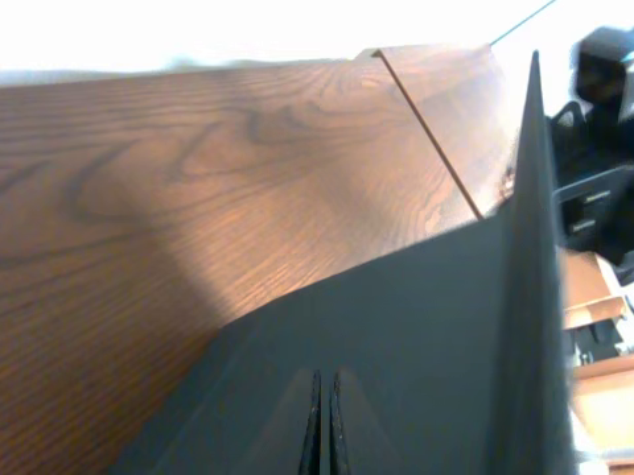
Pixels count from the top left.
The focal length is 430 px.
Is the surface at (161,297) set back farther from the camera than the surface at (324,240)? no
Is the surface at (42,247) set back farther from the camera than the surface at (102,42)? no
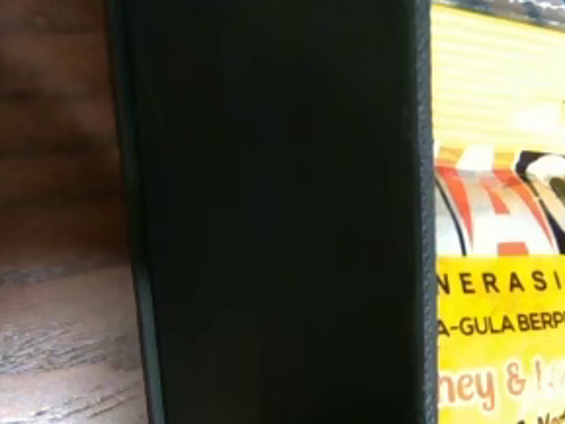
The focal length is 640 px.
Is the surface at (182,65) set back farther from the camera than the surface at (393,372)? yes
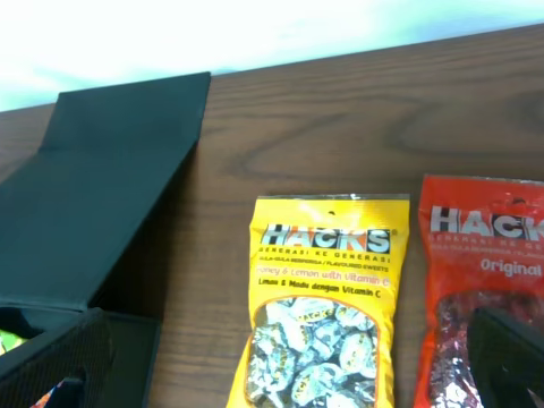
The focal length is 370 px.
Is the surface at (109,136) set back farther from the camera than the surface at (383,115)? yes
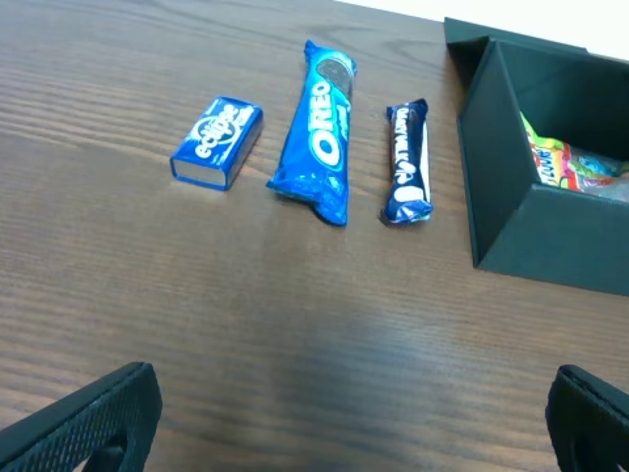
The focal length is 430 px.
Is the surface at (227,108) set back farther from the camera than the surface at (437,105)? no
